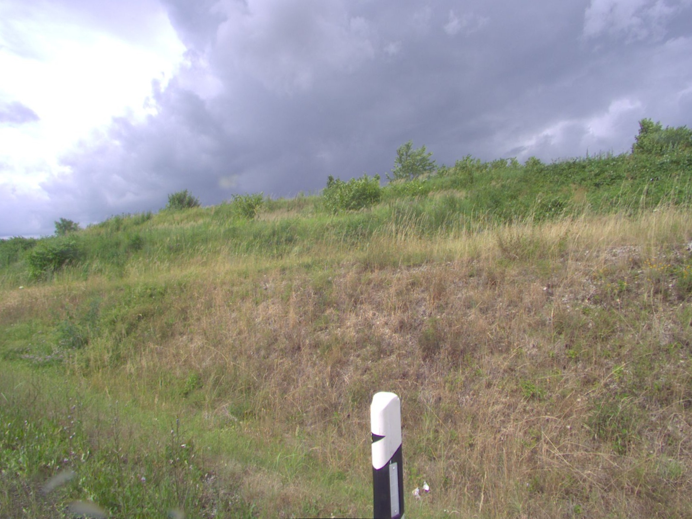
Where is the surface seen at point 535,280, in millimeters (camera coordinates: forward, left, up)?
(6252, -2737, -293)

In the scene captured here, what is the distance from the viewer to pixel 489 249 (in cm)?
786

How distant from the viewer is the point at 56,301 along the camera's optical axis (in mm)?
11843

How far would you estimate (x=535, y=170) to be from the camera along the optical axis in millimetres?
20776

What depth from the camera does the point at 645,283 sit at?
547cm

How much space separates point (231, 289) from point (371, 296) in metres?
3.47

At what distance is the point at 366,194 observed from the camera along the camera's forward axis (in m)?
21.6

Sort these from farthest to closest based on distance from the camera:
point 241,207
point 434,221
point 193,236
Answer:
1. point 241,207
2. point 193,236
3. point 434,221

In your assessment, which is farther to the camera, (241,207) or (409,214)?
(241,207)

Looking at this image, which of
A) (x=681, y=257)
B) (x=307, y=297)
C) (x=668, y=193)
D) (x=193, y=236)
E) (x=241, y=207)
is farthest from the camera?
(x=241, y=207)

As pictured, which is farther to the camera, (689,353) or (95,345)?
(95,345)

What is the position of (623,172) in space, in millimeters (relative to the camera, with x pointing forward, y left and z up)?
(18045, -11440, 3452)

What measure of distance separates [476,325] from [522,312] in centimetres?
60

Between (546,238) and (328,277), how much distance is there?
152 inches

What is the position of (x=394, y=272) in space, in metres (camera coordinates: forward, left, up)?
(7.58, -0.85, -0.22)

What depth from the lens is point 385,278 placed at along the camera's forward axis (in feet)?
24.2

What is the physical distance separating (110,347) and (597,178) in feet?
62.2

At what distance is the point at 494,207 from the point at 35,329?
13712 millimetres

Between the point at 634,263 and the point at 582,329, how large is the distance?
1.51 meters

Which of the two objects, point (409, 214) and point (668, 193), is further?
point (409, 214)

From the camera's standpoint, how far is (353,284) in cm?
721

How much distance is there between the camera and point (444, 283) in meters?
6.65

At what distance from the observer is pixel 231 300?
861 cm
